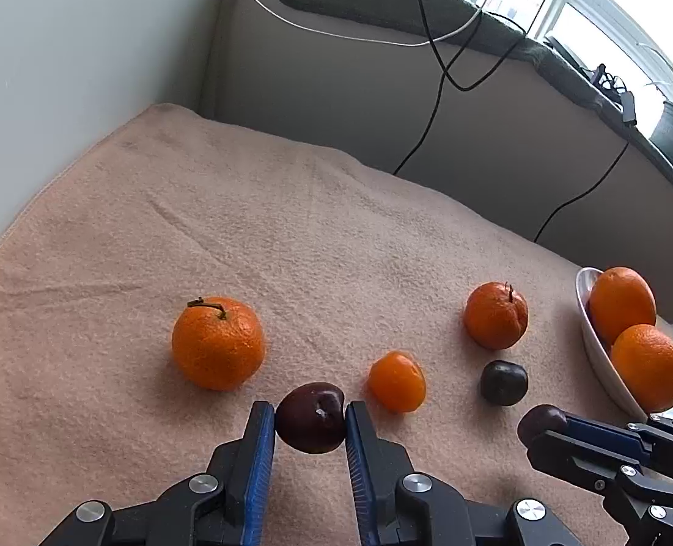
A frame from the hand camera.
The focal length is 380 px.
viewer distance to pixel column 68, row 294:
13.9 centimeters
pixel column 393, row 36 vs pixel column 302, row 542 closest:
Pixel column 302, row 542
pixel column 32, row 479 camera depth:
8.2 centimeters
distance between pixel column 32, row 479 and pixel column 476, row 509:
13.8 centimeters
farther from lens, pixel column 476, row 509 or pixel column 128, row 344:
Pixel column 128, row 344
real distance pixel column 393, row 36 to pixel column 170, row 471:
43.8 centimeters
measured distance pixel column 302, row 542 to pixel column 68, row 294:
14.4 centimeters
pixel column 170, row 471 camera depth:
10.8 centimeters
